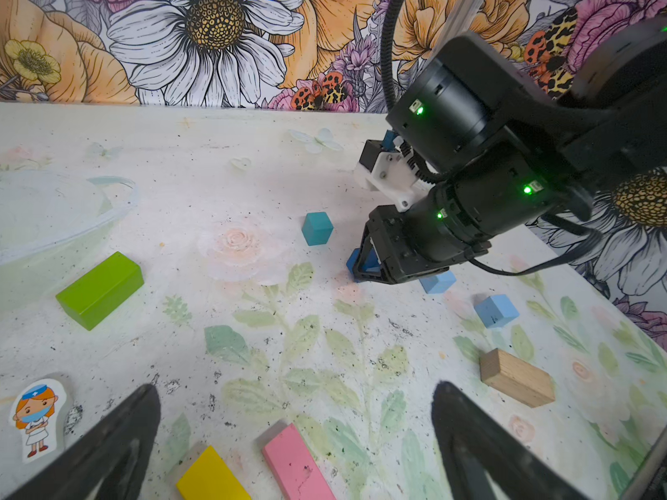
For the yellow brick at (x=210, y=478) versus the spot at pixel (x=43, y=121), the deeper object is the spot at pixel (x=43, y=121).
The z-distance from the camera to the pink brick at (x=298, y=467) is 8.6 inches.
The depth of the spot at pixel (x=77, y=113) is 15.4 inches.
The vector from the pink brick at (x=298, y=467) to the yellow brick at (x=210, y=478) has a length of 2.5 inches.
